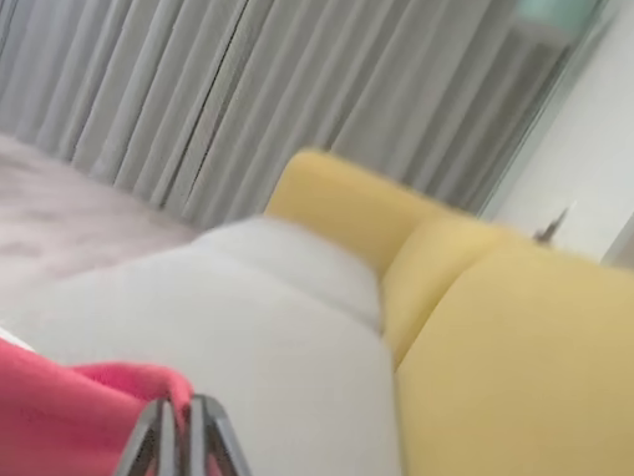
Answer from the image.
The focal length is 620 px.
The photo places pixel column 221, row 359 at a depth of 2.4 feet.
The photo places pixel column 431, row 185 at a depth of 11.6 feet.
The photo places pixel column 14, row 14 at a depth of 11.9 feet.
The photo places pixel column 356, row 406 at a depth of 2.8 feet.
